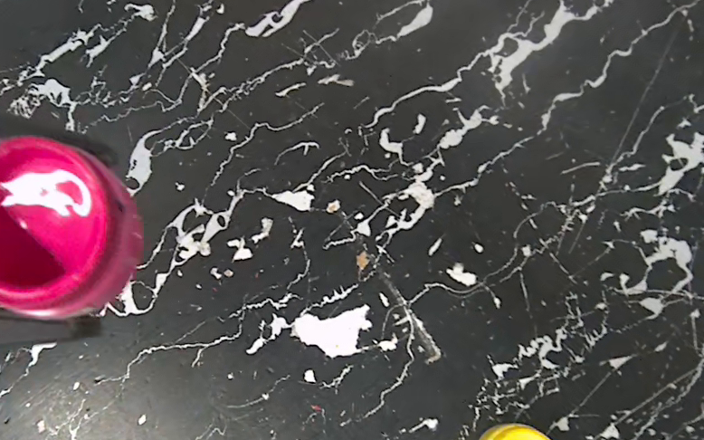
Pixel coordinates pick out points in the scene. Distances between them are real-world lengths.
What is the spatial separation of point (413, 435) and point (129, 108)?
0.804ft

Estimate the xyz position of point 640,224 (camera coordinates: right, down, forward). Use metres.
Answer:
(0.144, 0.003, 0.347)

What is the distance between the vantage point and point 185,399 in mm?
321

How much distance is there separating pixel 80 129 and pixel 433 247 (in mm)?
228

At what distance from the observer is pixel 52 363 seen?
325mm

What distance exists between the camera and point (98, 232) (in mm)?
102

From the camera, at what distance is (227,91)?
1.214 ft

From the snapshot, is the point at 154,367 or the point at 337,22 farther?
the point at 337,22

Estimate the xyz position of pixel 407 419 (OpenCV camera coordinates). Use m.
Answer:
(0.025, 0.095, 0.320)

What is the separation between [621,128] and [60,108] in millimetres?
332

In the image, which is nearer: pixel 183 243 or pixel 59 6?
pixel 183 243

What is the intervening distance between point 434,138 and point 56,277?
28.0cm

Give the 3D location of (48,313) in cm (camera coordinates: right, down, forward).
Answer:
(-5.6, 1.6, 10.4)

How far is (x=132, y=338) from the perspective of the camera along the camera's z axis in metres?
0.330

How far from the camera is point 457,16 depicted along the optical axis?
0.379 metres

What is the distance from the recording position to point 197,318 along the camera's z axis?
33.3 centimetres

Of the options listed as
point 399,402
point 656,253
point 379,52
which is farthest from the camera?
point 379,52

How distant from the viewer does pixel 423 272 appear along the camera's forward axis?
34.0cm

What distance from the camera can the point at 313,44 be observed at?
377 millimetres

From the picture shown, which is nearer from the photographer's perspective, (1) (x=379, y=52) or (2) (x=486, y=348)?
(2) (x=486, y=348)

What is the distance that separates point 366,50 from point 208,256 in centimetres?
15.0

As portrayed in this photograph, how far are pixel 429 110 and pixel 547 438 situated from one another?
6.78 inches

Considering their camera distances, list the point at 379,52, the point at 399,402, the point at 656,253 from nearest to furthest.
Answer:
the point at 399,402
the point at 656,253
the point at 379,52
